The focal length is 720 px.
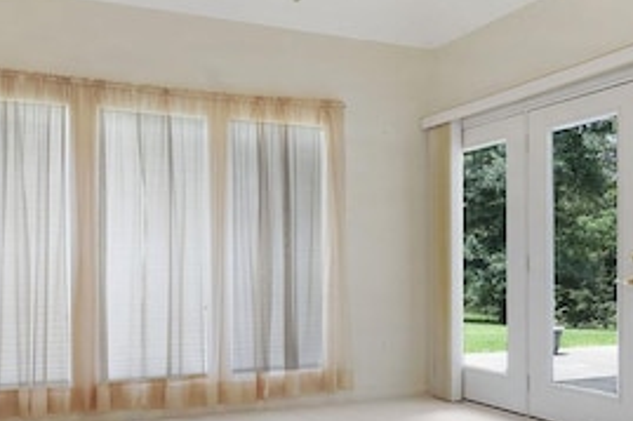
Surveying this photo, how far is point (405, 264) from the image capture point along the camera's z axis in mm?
5610

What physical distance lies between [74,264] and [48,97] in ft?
3.45

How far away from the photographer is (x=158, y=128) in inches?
189

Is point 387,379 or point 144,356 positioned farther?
point 387,379

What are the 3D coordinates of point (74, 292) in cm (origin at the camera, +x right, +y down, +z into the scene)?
(-152, 52, 443)

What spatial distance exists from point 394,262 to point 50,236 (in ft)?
8.34

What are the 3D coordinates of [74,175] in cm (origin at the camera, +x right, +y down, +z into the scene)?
(-153, -21, 451)

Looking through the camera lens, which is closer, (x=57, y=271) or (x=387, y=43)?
(x=57, y=271)

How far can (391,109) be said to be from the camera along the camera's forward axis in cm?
568

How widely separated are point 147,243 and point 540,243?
2.56m

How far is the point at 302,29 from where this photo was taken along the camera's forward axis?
536 centimetres

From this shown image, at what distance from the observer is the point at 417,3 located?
5240 millimetres

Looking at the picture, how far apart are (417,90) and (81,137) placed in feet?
8.72

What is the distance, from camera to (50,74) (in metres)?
4.55

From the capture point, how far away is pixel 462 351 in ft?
17.7

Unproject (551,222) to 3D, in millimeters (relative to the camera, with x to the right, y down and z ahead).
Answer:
(1489, 85, 4594)

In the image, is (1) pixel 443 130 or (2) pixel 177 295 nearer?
(2) pixel 177 295

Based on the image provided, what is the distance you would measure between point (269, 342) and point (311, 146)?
145 cm

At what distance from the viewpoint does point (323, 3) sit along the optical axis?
5.13m

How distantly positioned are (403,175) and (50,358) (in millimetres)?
2925

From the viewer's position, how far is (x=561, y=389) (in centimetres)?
450
